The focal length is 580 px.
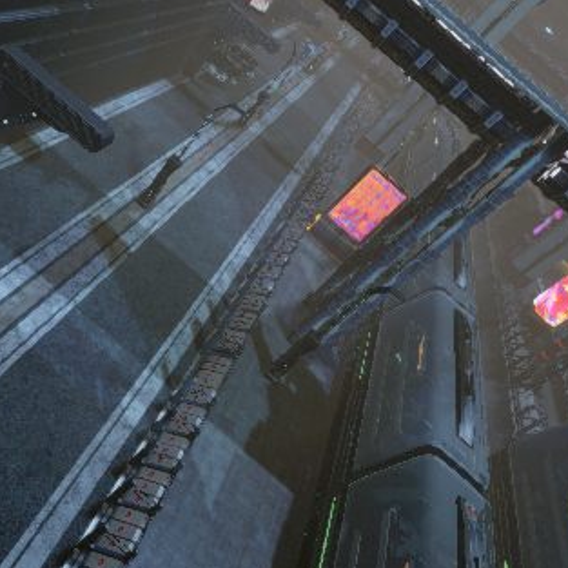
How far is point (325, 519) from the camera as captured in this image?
16.9 m

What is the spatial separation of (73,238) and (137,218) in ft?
10.5

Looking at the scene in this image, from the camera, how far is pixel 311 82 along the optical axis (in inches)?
1800

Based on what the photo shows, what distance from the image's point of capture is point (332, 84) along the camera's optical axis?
49278mm

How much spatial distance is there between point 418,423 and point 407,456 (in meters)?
1.36

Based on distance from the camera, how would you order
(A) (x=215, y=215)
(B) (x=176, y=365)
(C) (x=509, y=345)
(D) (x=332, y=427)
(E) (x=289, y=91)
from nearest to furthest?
1. (B) (x=176, y=365)
2. (D) (x=332, y=427)
3. (A) (x=215, y=215)
4. (C) (x=509, y=345)
5. (E) (x=289, y=91)

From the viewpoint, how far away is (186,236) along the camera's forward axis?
74.4 ft

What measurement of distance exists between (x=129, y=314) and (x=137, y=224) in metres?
4.34

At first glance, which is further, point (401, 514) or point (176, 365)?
point (176, 365)

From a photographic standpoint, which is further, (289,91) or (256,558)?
(289,91)

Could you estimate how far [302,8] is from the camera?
39.4 meters

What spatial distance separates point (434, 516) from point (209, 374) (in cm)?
724

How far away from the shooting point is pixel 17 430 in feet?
45.9

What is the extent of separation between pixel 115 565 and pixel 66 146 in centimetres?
1464

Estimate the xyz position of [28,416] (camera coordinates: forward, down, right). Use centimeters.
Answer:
(1437, 313, -628)

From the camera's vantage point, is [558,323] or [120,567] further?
[558,323]

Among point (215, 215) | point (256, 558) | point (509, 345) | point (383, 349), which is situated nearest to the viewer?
point (256, 558)

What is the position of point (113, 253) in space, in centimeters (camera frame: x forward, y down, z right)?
(1953, -115, -587)

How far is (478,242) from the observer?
158ft

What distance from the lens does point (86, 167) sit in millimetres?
21267

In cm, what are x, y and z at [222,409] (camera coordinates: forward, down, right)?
(1866, 373, -198)

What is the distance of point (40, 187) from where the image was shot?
1910 centimetres

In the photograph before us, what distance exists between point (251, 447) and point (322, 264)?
11771 millimetres
